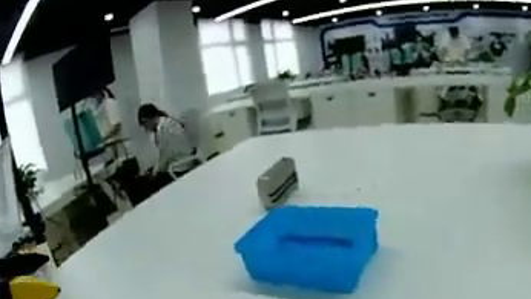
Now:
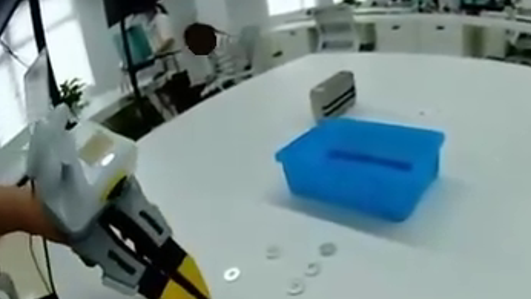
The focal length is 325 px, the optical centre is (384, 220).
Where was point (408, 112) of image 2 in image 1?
[347, 189]
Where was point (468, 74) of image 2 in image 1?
[399, 142]
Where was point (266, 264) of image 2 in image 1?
out of view
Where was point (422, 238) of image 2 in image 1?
out of view
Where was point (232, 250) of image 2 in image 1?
out of view
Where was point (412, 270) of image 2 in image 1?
out of view
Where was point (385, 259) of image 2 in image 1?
out of view
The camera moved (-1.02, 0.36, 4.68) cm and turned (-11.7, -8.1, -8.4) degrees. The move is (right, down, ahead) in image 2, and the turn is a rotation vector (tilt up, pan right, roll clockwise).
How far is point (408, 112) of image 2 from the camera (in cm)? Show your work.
Same point in image 1: (347, 189)
Lens distortion: small
With the camera's turn undone = (347, 189) rotated by (11.7, 8.1, 8.4) degrees = (403, 118)
Parallax in y = 118 - 112 = 6 px, too small to triangulate
Depth by eye ≈ 55.9 cm
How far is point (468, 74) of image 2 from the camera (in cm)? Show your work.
Same point in image 1: (399, 142)
Lens distortion: too large to triangulate
Depth by eye ≈ 77.2 cm
